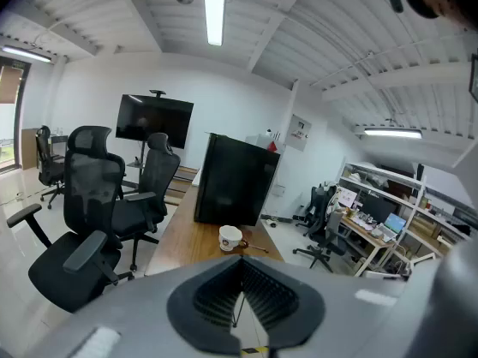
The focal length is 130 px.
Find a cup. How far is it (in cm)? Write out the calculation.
Pixel: (228, 243)
Endpoints: (218, 238), (241, 238)
Apparent size = 241 - 218 = 23 px
True size ≈ 10.2 cm
Depth = focal length · true size / apparent size = 130 · 10.2 / 23 = 57.7 cm
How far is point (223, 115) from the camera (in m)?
1.991
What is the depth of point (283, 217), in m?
2.733
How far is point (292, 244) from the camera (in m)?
2.001
